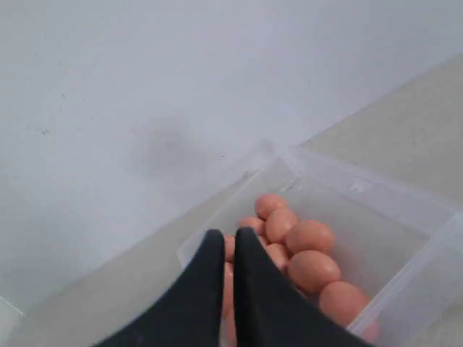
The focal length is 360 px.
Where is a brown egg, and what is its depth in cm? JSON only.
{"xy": [312, 270], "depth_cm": 35.8}
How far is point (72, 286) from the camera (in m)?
0.96
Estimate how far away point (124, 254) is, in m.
0.88
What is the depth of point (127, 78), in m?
0.67
